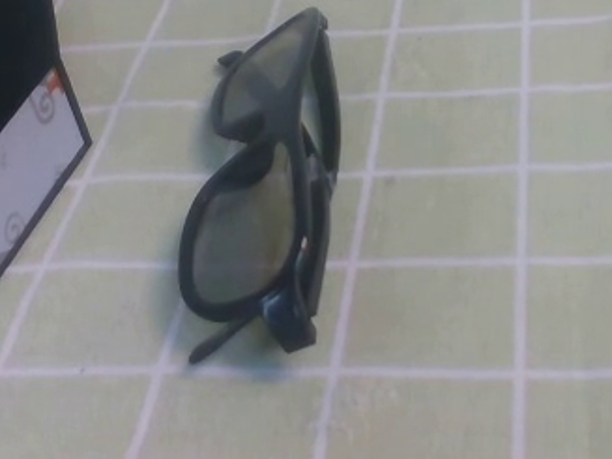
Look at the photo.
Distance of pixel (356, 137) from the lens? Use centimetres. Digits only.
37.8

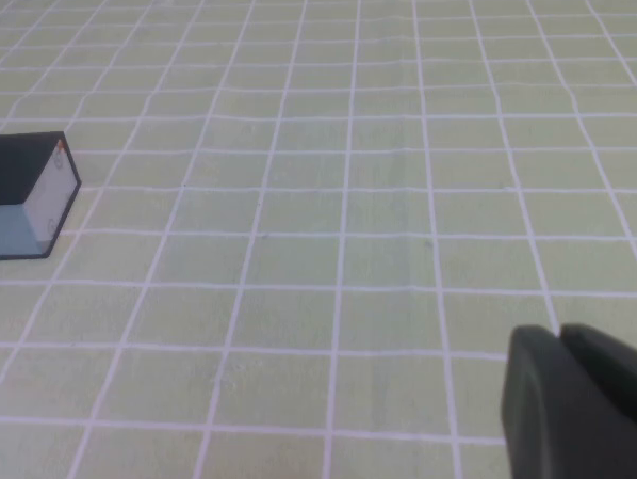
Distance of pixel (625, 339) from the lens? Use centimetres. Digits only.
28.2

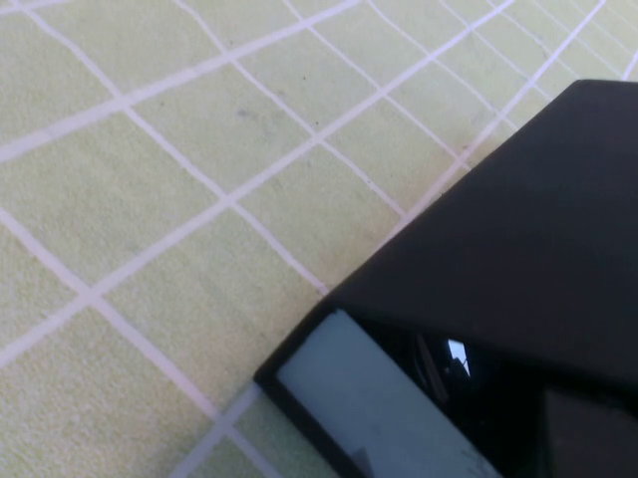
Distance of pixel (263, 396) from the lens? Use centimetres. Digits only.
13.7

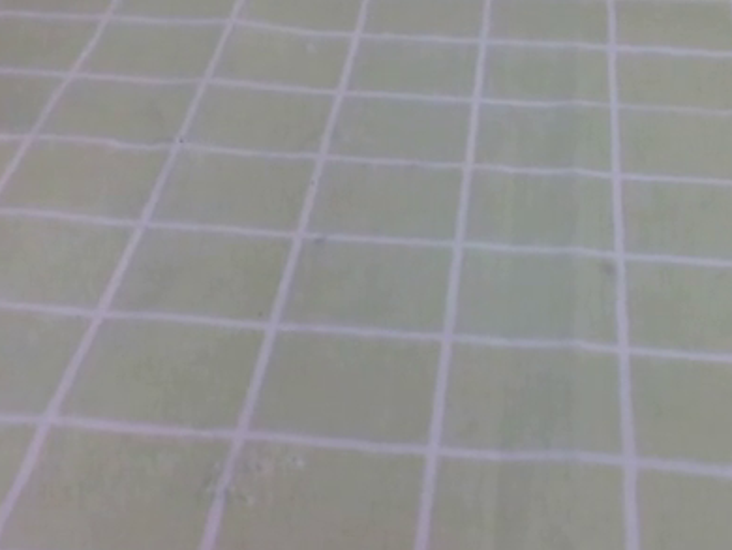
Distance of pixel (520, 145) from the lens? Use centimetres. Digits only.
38.4

